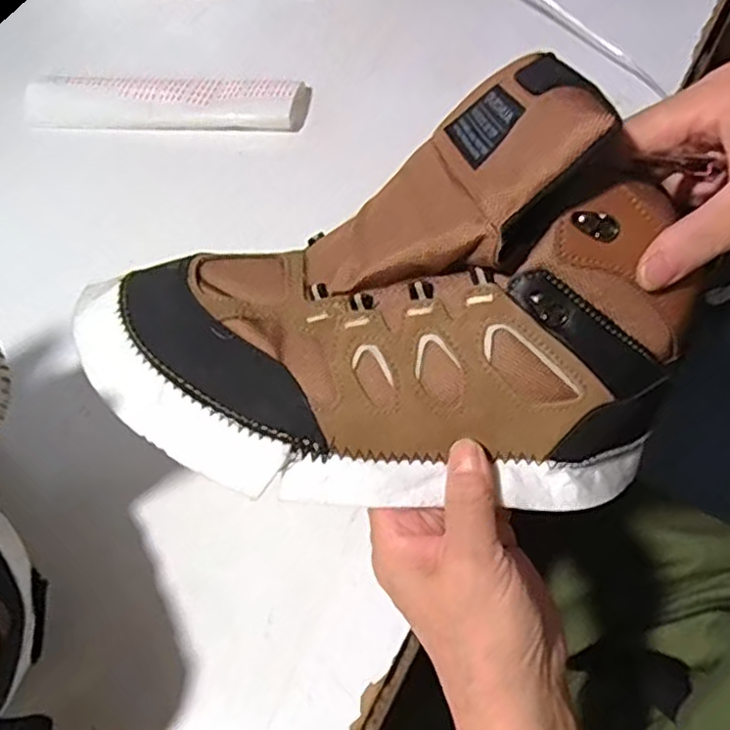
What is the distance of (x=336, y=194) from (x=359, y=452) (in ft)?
0.983

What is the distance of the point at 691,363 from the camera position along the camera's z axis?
3.969 ft

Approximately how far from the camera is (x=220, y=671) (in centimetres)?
33.5

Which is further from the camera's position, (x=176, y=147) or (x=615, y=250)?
(x=176, y=147)

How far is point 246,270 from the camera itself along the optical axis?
31.7 cm

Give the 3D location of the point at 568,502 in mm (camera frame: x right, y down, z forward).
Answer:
(88, 59, 288)

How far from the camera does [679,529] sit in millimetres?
506

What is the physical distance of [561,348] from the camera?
0.275m

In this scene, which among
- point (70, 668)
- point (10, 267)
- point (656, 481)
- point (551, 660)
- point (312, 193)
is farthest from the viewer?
point (656, 481)

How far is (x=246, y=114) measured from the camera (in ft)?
1.674

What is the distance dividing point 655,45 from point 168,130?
1.274 feet

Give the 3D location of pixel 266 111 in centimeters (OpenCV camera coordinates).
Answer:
(-7.5, -19.2, 50.5)

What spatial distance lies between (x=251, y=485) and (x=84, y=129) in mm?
374

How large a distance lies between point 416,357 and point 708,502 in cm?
101.9

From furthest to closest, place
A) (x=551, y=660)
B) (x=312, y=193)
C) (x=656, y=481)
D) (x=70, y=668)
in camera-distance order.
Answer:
(x=656, y=481) > (x=312, y=193) > (x=70, y=668) > (x=551, y=660)

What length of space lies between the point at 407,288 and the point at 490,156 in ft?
0.207

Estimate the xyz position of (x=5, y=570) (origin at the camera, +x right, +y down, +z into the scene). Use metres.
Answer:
(-0.157, 0.090, 0.291)

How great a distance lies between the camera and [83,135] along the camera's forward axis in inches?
20.29

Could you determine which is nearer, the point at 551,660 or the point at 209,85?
the point at 551,660

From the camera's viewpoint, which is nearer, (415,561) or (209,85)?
(415,561)

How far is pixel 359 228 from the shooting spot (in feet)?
0.987

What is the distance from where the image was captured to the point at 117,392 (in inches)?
11.65

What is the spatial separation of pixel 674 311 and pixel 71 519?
339 millimetres
